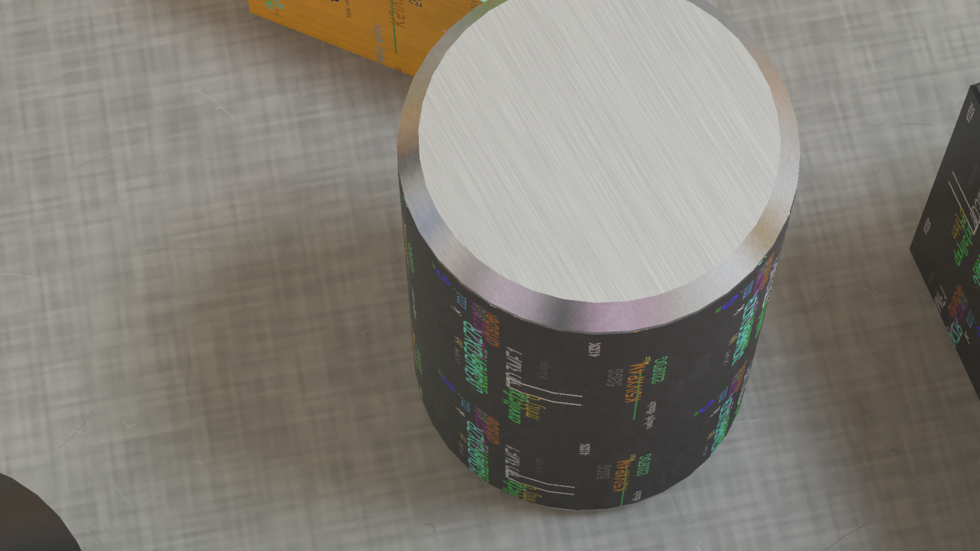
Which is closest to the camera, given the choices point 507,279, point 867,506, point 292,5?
point 507,279

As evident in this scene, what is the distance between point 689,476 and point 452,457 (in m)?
0.052

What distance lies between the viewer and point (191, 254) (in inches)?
21.94

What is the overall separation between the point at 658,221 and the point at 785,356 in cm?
11.7

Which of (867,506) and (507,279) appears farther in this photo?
(867,506)

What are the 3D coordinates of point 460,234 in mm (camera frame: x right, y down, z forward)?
(-5, -7, 438)

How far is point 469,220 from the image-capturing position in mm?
439

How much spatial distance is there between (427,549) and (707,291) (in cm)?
12.1

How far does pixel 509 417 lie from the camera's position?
486 millimetres

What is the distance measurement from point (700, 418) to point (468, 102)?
0.298 ft

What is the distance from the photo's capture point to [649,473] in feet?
1.682

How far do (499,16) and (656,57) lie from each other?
3.0 cm

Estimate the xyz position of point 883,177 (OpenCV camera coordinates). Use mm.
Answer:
(91, -23, 565)

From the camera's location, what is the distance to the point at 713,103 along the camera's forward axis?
0.449 m

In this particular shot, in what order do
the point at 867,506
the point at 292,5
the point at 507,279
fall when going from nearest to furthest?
the point at 507,279 → the point at 867,506 → the point at 292,5

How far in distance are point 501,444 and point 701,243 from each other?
0.277 feet

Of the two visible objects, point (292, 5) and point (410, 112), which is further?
point (292, 5)

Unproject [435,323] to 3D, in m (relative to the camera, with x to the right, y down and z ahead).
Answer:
(-0.011, 0.009, 0.474)

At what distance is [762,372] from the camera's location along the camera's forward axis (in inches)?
21.47

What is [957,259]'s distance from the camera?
1.725 ft

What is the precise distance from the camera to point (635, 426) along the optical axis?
0.482 metres

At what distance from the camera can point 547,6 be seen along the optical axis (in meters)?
0.457

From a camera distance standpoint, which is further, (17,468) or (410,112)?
(17,468)
